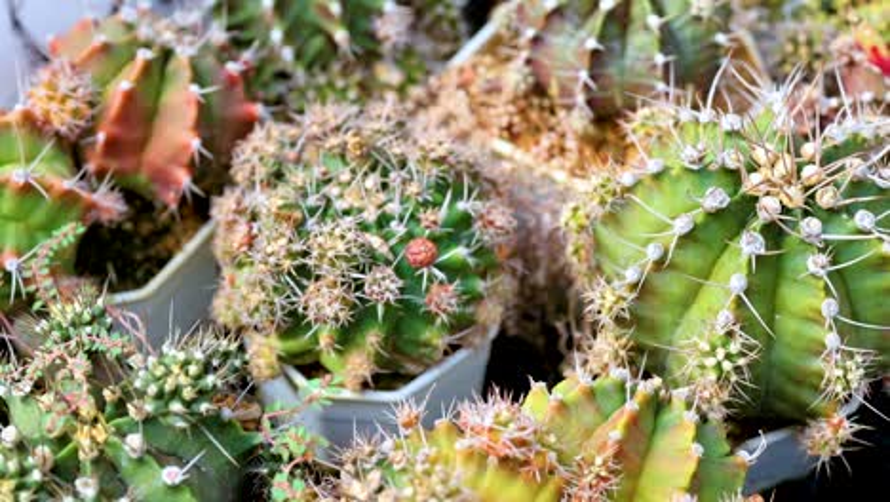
The actual distance between the white plastic pot near (383,402) and the cactus crown near (354,242) is close to 3.7 centimeters.
The actual distance between the surface at (670,189) and the surface at (472,166) is close to 5.7 centimeters.
The actual distance between the surface at (763,267) and the surface at (388,301) is close to 8.0 centimeters.
Looking through the camera, the cactus crown near (354,242) is about 36.6 centimeters away.
Measured from the camera, the white plastic pot near (383,402) is 37.8 centimeters away.
Looking through the camera, the surface at (388,301) is about 36.9 centimeters away.
